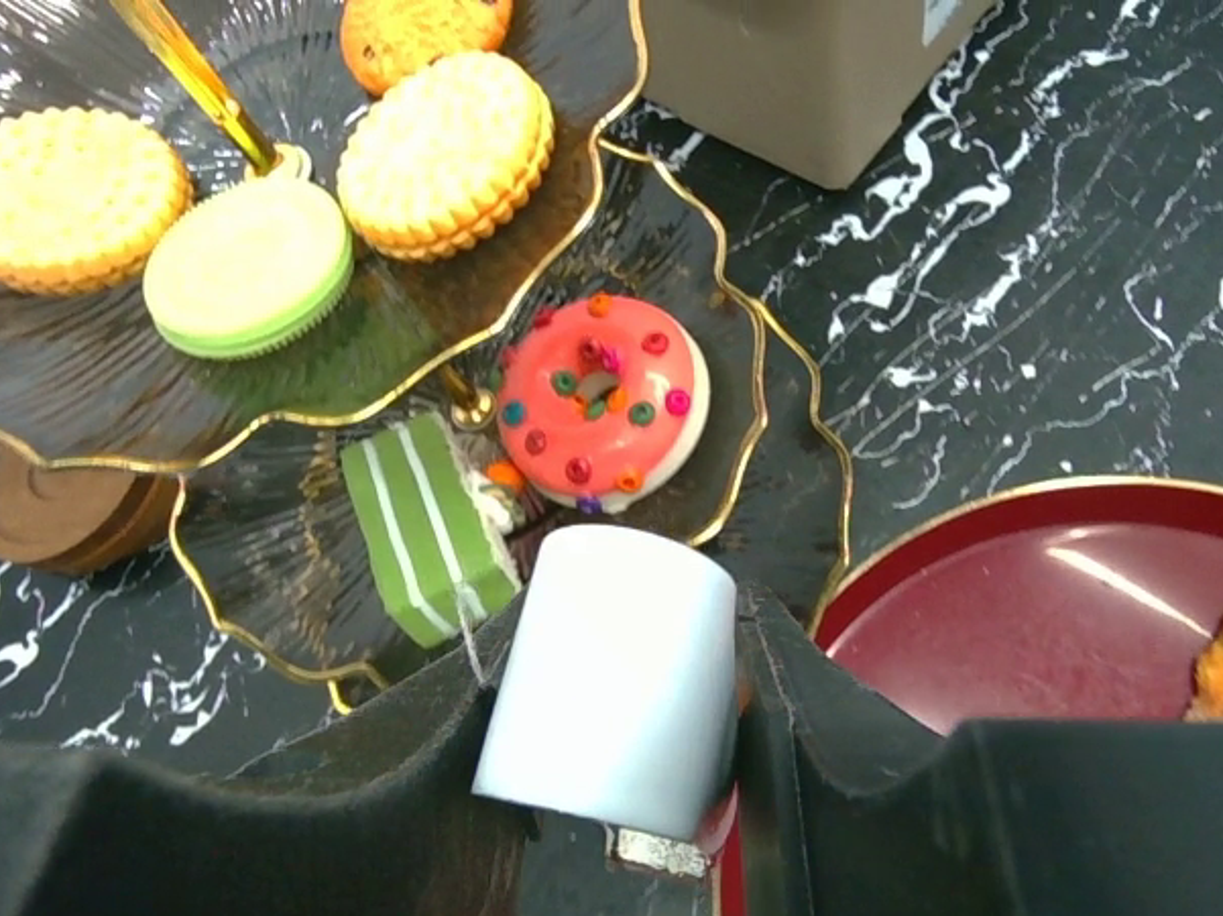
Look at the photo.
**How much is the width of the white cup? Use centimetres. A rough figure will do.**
3 centimetres

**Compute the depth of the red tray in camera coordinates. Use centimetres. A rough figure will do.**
36 centimetres

